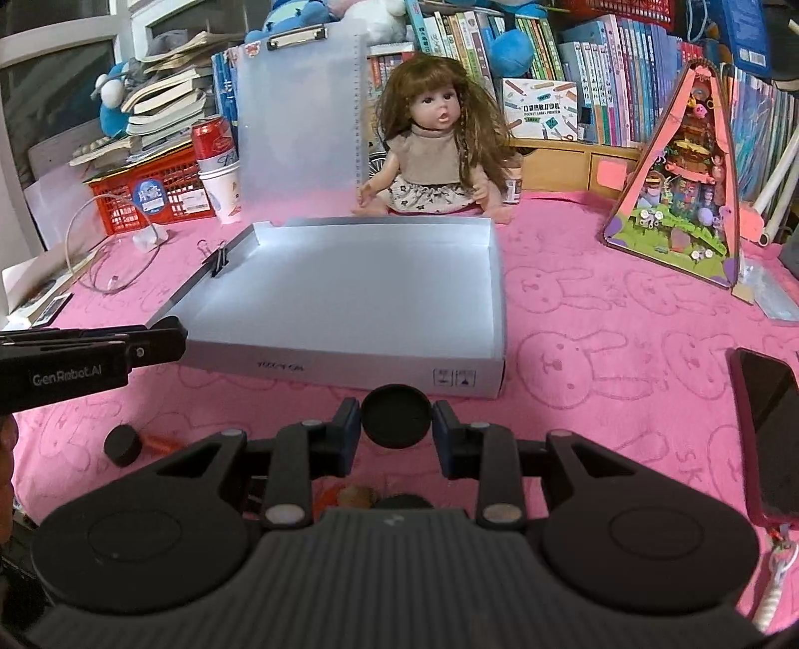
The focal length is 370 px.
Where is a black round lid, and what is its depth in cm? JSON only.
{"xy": [395, 415], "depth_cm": 15.6}
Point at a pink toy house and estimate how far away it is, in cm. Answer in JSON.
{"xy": [684, 189], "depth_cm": 30.6}
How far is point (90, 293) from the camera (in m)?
0.438
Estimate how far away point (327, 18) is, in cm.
47.8
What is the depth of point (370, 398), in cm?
15.9
